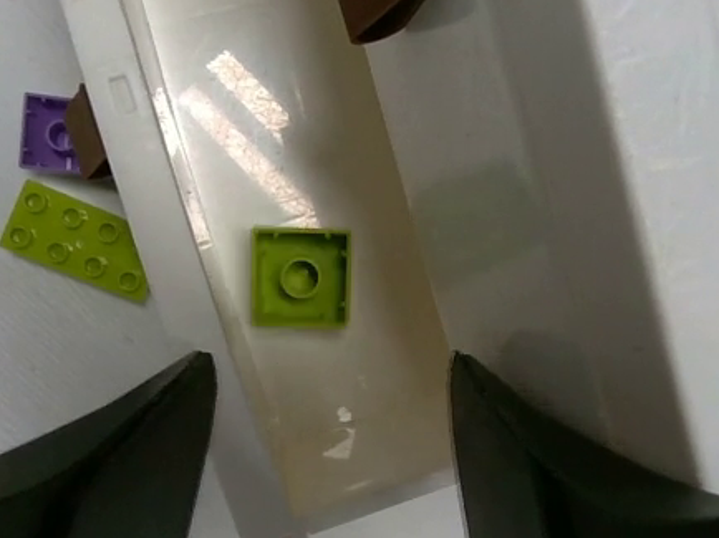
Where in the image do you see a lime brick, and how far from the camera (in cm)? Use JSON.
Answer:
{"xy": [300, 277], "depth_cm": 21.7}

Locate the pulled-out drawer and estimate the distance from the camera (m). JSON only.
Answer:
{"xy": [242, 88], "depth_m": 0.227}

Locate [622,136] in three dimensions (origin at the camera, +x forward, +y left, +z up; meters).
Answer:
(0.075, -0.030, 0.015)

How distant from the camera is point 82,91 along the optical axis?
17.3 centimetres

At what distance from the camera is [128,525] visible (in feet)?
0.300

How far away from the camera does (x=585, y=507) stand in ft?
0.216

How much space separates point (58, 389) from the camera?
11.65 inches

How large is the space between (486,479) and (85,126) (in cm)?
14.2

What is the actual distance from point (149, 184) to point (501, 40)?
0.318 feet

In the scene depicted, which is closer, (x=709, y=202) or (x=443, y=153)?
(x=709, y=202)

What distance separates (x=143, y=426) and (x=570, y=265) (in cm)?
6.8

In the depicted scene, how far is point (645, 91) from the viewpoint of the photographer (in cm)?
7.6

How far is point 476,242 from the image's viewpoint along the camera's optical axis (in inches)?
4.97

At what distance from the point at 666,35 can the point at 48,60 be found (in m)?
0.288

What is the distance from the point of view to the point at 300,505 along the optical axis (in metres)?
0.170

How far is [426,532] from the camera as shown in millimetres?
329

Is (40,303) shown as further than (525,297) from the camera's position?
Yes

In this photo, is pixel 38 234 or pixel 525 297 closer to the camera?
pixel 525 297

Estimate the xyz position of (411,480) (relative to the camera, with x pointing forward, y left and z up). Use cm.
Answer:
(17.2, -1.4, -5.7)
